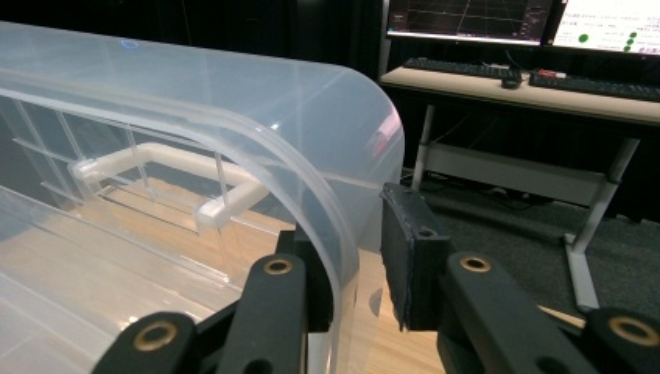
**Question:** Quick sanity check: the point at (558,91) more than 230 centimetres out from the camera? Answer yes or no.
**Answer:** No.

**Question:** whats closer to the camera the point at (456,209) or the point at (516,41)
**Answer:** The point at (516,41).

**Question:** What's the distance from my viewpoint to the point at (215,35)?
**Answer:** 141 centimetres.

**Question:** For the point at (592,94) and the point at (550,228), which is farther from the camera?
**Answer:** The point at (550,228).

**Question:** is the camera less than 60 centimetres away from the point at (598,214)
Answer yes or no.
**Answer:** No.

